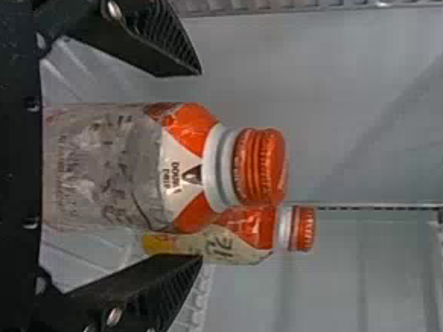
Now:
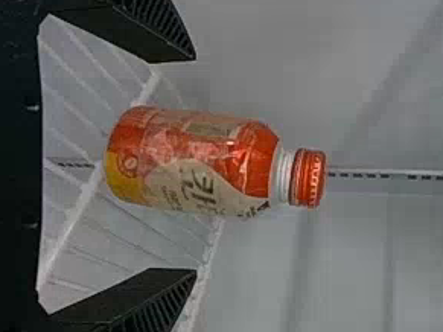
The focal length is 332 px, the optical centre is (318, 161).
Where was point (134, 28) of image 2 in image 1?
moved
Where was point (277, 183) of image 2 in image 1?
[279, 236]
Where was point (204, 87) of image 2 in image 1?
hidden
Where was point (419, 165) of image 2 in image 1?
[383, 200]
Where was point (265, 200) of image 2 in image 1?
[270, 250]
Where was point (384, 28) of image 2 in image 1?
[356, 112]
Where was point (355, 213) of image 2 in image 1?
[331, 239]
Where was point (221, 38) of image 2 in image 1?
[225, 116]
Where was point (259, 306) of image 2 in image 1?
[254, 326]
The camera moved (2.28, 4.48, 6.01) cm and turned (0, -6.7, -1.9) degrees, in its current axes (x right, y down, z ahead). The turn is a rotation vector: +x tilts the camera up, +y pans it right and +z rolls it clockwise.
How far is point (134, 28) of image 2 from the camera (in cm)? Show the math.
In image 1: it moved, so can't triangulate
Depth by eye: about 14.1 cm
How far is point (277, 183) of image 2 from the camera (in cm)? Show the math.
In image 1: (279, 236)
Lens distortion: small
Without the rotation = (279, 236) rotated by (0, 6.7, 1.9) degrees = (316, 235)
Parallax in y = 235 - 183 = 52 px
Pixels from centre = 235 - 161 = 74 px
Depth = (focal length * move down - pixels from centre * move ahead) / parallax = (332 * 4.48 - 74 * 6.01) / 52 = (1487.36 - 444.74) / 52 = 1042.62 / 52 = 20.1 cm
